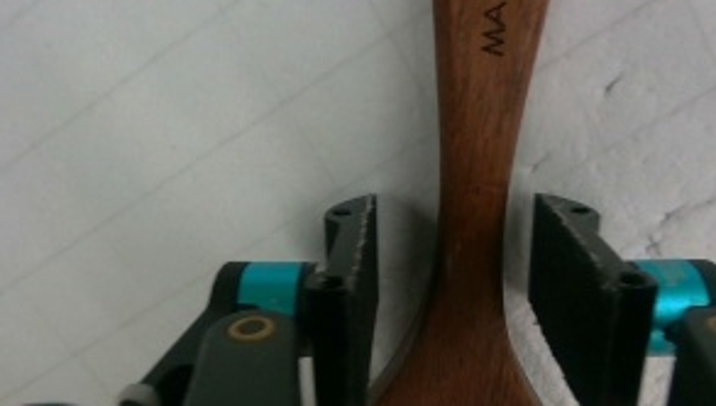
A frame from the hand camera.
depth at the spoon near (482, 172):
80 mm
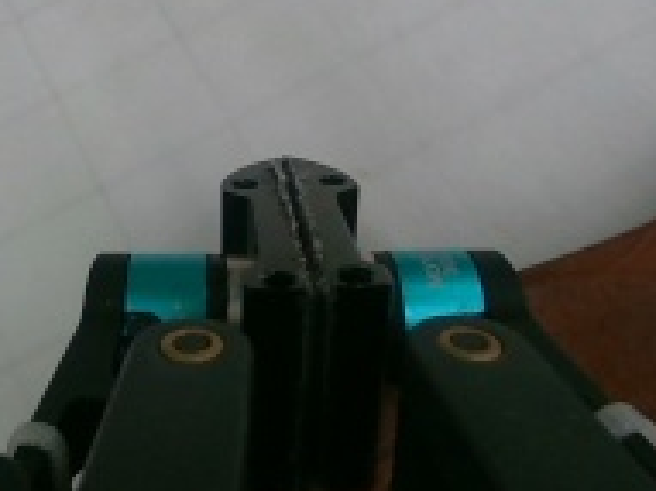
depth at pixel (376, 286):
73 mm
